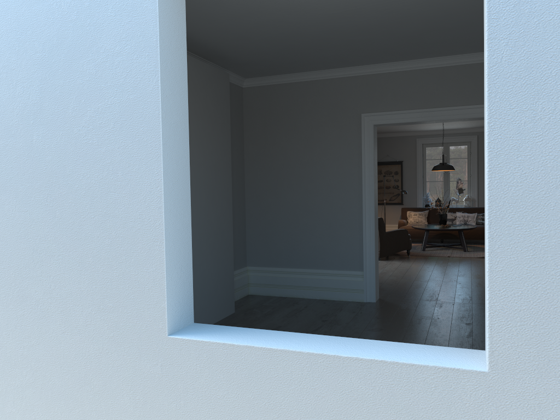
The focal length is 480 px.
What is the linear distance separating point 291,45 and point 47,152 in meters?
3.10

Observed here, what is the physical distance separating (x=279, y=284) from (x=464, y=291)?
2345 mm

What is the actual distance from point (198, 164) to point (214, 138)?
43 centimetres

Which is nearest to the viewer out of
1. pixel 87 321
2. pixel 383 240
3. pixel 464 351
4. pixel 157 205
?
pixel 464 351

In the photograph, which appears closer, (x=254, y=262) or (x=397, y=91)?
(x=397, y=91)

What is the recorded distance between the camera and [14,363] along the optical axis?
7.41 ft

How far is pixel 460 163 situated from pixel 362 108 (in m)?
7.33

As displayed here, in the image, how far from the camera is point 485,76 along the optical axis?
4.88ft

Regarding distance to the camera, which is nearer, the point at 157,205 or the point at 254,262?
the point at 157,205

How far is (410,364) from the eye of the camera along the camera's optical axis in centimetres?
160

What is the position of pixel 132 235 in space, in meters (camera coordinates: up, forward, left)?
(-0.12, 1.98, 0.61)

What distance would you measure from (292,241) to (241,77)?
83.5 inches

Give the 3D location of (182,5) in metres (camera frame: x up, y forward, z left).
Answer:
(0.85, 2.05, 0.41)

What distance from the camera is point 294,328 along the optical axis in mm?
4662

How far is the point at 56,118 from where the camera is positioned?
2.11m

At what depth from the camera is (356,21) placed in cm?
406

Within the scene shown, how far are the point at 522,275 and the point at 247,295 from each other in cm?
493

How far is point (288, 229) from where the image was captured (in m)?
6.05

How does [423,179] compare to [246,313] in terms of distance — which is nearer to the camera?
[246,313]

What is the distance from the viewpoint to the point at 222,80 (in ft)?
16.7

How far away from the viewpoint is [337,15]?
12.8 feet

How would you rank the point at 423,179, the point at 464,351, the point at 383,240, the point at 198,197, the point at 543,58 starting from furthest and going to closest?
the point at 423,179 > the point at 383,240 > the point at 198,197 > the point at 464,351 > the point at 543,58

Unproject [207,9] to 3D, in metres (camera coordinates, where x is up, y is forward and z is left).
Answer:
(1.52, 3.73, 0.56)
